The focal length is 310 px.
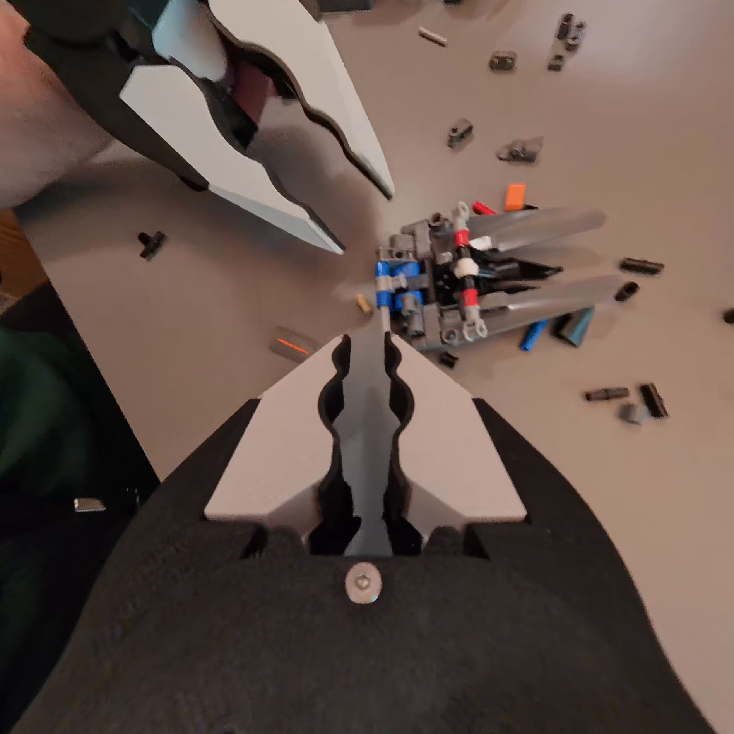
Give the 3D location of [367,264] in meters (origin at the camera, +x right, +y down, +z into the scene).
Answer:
(0.000, -0.063, 0.193)

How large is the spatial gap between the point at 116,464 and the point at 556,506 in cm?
27.0

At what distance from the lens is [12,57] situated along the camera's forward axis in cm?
17.5

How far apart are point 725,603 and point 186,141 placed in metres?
0.286

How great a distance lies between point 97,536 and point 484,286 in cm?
28.0

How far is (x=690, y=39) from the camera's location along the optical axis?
0.547 feet

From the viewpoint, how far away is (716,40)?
16.3 cm

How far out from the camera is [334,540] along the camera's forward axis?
16.6 centimetres

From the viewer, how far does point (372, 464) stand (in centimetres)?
17.0

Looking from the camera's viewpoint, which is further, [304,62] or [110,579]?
[304,62]

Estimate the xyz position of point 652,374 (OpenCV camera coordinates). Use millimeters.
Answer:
(132, 3, 144)

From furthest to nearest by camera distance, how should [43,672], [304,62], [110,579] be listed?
[43,672], [304,62], [110,579]

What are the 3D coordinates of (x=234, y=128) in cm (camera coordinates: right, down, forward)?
(-6.5, -11.8, 15.4)

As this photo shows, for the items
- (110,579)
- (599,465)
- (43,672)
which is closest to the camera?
(110,579)

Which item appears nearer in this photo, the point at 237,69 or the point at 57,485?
the point at 237,69

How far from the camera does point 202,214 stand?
0.773ft

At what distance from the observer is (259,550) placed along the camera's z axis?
0.061 m

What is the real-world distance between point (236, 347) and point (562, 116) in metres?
0.238

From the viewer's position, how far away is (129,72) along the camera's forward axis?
0.119 metres

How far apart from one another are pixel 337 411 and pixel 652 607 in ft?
0.508

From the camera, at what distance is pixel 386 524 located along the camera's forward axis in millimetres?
162

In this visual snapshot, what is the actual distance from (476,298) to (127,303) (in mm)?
252

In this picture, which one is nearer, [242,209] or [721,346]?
[721,346]
